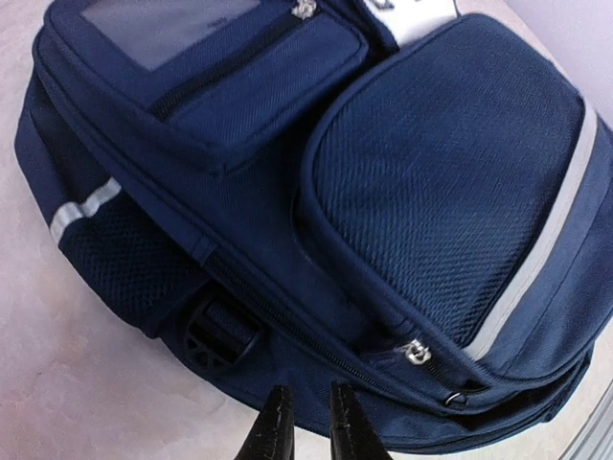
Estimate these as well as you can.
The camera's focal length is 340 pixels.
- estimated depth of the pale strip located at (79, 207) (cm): 14.5
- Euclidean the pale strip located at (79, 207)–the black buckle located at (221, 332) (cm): 9.6
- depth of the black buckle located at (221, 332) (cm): 14.7
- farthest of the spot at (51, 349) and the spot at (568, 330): spot at (51, 349)
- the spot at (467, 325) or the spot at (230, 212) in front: spot at (467, 325)
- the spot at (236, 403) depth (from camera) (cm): 16.8
